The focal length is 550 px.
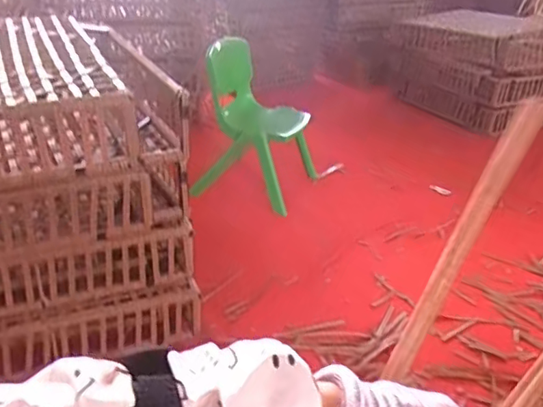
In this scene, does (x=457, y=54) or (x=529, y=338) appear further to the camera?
(x=457, y=54)

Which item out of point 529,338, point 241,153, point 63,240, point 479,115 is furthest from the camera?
point 479,115

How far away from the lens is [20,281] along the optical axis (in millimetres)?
1115

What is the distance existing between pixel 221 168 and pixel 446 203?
84.0 centimetres

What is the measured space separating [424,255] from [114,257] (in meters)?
0.969

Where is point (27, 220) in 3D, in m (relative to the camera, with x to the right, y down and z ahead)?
(-0.503, 0.035, 1.127)

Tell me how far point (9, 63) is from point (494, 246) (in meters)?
1.426

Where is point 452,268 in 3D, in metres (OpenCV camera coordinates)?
(0.100, 0.036, 0.302)

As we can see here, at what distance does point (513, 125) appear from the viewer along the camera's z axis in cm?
269.3

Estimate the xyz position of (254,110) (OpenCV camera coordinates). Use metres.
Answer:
(-0.064, -0.356, 2.084)

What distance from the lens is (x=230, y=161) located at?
1.974 m

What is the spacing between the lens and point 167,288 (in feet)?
4.027

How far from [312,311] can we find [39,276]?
2.255 feet

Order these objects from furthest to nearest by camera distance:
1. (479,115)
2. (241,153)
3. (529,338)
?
(479,115) → (241,153) → (529,338)

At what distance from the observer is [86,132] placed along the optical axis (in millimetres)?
1052

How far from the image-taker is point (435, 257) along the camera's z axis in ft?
5.508

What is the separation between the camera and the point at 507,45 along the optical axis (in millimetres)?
2568

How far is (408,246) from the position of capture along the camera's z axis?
173.8cm

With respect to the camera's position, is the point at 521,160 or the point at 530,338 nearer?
the point at 530,338

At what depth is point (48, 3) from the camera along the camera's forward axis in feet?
8.329

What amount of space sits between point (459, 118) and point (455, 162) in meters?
0.504

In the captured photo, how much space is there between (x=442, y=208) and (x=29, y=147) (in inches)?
55.68
